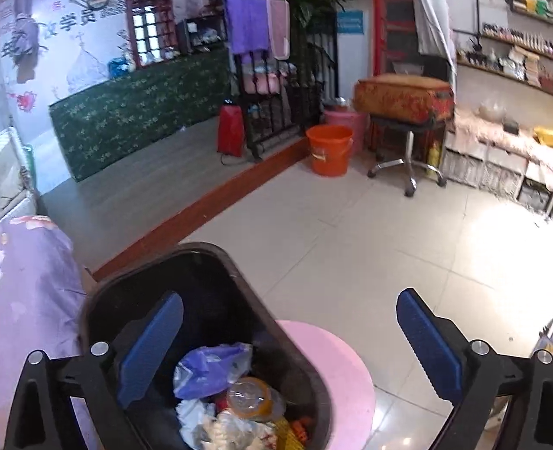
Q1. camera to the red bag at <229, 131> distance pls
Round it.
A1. That's 1.64 m.

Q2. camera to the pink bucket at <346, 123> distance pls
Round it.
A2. That's 1.64 m.

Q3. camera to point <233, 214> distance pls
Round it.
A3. That's 1.43 m.

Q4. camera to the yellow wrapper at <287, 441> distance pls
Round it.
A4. That's 0.29 m.

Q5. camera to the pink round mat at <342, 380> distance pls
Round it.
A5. That's 0.40 m.

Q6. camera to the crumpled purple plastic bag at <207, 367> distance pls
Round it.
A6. That's 0.38 m.

